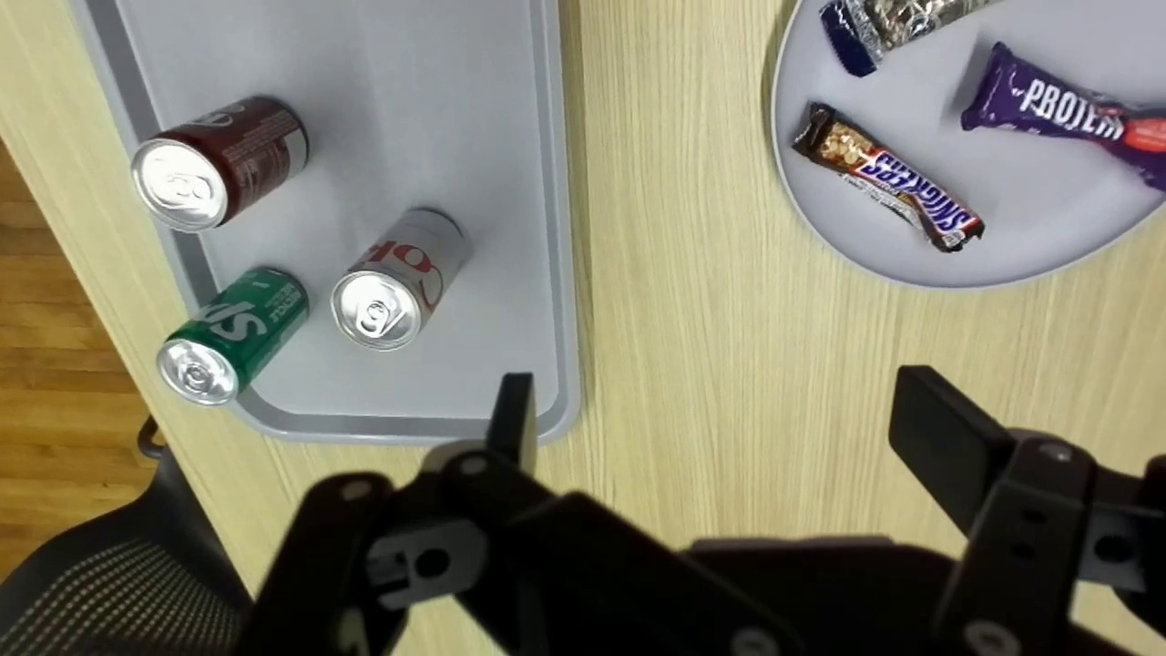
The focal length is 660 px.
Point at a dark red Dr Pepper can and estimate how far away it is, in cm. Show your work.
Pixel: (223, 164)
Edges: (142, 198), (305, 133)
Apparent size = sqrt((305 - 142)^2 + (198 - 133)^2) = 175 px
True size: about 10.7 cm
Distance = focal length * true size / apparent size = 660 * 10.7 / 175 = 40.4 cm
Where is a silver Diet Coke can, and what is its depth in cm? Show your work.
Pixel: (405, 277)
Edges: (370, 249), (433, 311)
Apparent size = sqrt((433 - 370)^2 + (311 - 249)^2) = 88 px
True size: about 5.3 cm
Distance = focal length * true size / apparent size = 660 * 5.3 / 88 = 39.8 cm
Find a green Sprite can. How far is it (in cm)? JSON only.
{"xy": [239, 332], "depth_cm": 44.1}
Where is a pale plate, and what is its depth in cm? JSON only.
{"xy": [1048, 246], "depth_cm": 43.9}
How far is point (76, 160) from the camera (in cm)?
48.4
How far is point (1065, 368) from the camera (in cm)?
49.0
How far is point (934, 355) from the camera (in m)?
0.495
